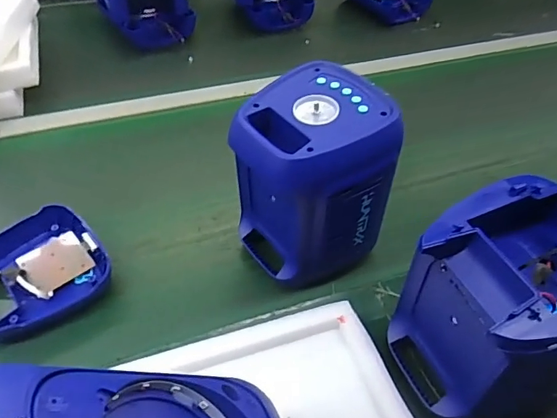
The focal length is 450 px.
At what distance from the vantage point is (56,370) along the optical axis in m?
0.265

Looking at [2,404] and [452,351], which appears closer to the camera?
[2,404]

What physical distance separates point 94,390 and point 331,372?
1.049 feet

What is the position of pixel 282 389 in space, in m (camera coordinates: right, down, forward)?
(0.005, 0.209, 0.527)

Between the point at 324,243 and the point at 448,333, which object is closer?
the point at 448,333

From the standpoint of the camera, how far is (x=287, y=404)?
51.5 centimetres

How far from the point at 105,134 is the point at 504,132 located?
2.643ft

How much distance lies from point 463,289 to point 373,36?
1.033 m

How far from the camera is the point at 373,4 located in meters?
1.271

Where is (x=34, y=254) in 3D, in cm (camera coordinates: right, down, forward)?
(-33.4, 6.3, 62.3)

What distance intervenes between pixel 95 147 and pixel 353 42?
0.731 m

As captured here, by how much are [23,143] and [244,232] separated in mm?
505

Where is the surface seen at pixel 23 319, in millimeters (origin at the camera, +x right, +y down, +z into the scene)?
(-317, 137, 564)

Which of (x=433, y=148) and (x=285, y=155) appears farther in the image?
(x=433, y=148)

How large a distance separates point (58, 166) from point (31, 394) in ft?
2.490

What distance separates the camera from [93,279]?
2.026 ft

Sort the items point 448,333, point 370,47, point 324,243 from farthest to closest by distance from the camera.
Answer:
point 370,47 → point 324,243 → point 448,333

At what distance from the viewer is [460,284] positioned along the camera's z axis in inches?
16.68

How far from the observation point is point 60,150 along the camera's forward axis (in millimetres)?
902

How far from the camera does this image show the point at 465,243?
0.425 m

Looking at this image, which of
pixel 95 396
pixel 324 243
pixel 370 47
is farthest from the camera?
pixel 370 47

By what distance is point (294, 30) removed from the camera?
1239mm

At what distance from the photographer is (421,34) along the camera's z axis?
126.1 cm
